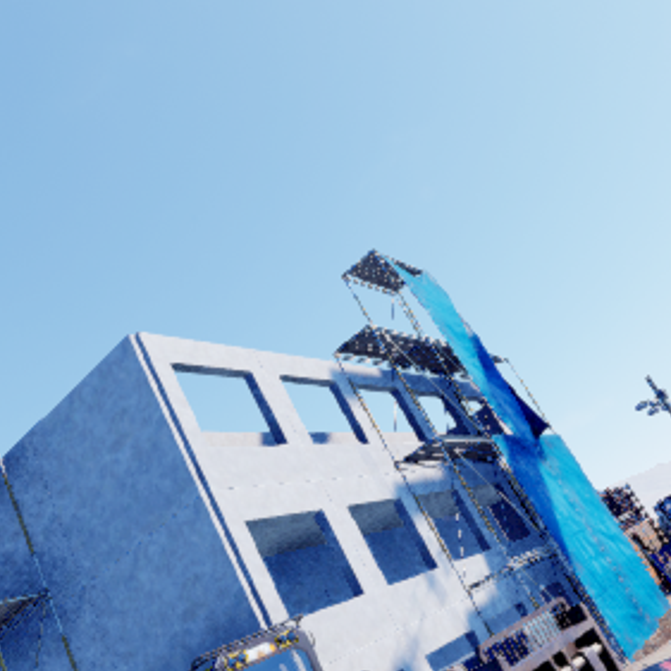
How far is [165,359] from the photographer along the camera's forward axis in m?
17.0

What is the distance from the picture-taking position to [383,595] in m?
17.5

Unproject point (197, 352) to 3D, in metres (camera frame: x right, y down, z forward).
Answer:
(-3.25, 0.50, 18.17)

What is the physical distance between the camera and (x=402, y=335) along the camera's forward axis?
24599 mm

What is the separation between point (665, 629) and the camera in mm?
22825

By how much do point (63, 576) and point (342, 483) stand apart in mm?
6930

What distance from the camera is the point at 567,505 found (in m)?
26.3

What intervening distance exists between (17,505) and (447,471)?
13.3 meters

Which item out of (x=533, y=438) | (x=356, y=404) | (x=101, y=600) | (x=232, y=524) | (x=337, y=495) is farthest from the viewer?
(x=533, y=438)

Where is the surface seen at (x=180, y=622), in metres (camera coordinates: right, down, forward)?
(-3.13, 5.88, 15.16)

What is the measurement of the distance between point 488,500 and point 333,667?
21.0 m

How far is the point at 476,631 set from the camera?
19689mm

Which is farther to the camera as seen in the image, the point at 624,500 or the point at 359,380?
the point at 624,500

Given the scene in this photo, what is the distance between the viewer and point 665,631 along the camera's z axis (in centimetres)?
2264

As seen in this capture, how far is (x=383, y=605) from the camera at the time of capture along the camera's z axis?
17246 millimetres

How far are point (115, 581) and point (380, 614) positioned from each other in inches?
232

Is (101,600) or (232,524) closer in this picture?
(232,524)

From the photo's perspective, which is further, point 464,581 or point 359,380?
point 359,380

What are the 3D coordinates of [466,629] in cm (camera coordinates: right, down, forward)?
(346, 779, 1940)

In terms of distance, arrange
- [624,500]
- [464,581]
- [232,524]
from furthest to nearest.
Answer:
[624,500] > [464,581] > [232,524]

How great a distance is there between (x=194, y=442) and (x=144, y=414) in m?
1.33

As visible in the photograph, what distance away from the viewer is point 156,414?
1613 centimetres

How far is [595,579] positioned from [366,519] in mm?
7646
